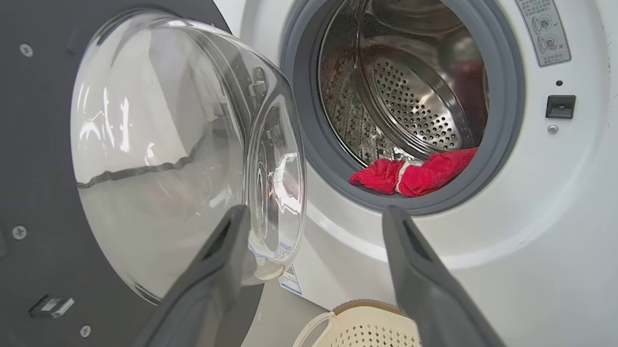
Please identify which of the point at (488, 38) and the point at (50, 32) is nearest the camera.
The point at (50, 32)
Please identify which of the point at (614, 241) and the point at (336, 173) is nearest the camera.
The point at (614, 241)
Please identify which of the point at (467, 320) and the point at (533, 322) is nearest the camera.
The point at (467, 320)
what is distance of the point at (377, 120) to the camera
About 83.7cm
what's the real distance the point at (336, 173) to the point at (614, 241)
About 34.9cm
